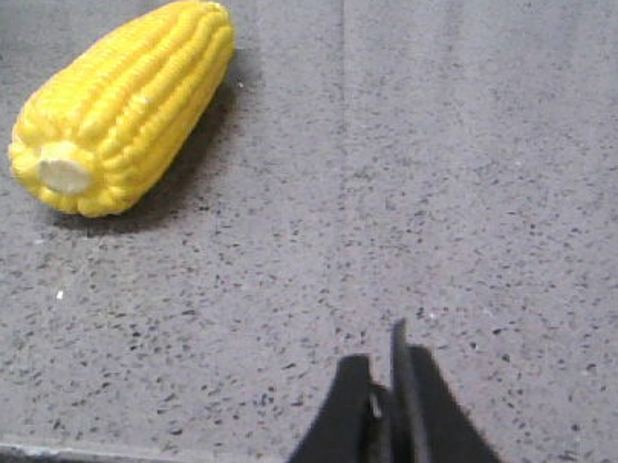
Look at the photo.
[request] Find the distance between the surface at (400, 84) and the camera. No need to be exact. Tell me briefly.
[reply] Estimated at 38 centimetres.
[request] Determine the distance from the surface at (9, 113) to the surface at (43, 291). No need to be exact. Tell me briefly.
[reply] Around 14 centimetres, point to point.
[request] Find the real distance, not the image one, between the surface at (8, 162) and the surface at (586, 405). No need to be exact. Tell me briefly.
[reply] It comes to 24 centimetres.
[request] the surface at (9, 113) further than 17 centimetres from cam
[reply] Yes.
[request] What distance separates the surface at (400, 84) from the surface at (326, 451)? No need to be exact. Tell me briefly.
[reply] I'd say 32 centimetres.
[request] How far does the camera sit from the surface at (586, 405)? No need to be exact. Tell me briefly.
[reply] Estimated at 20 centimetres.
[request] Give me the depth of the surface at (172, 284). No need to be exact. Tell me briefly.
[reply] About 25 centimetres.
